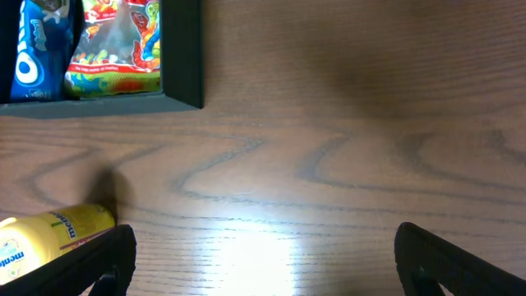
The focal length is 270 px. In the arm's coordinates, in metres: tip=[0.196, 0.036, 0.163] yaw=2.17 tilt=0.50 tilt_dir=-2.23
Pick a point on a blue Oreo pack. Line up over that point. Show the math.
Blue Oreo pack: at (44, 48)
Spot straight below the gripper: (290, 189)
Gap right in the picture ≈ -0.241 m
Gap up in the picture ≈ 0.138 m
Picture right, in the arm's axes = (cos(yaw), sin(yaw)) = (cos(2.17), sin(2.17)) = (-0.564, 0.826)
Picture up, in the arm's axes = (-sin(yaw), cos(yaw)) = (-0.826, -0.564)
Move = gap right · picture right + gap up · picture up = -0.241 · (-0.564, 0.826) + 0.138 · (-0.826, -0.564) = (0.022, -0.277) m
Goal = tip + move = (0.196, 0.036) + (0.022, -0.277) = (0.218, -0.241) m
Length of the move = √(0.022² + (-0.277)²) = 0.278 m
Lined up to begin with (within 0.02 m)? 0.278 ≥ 0.02, so no
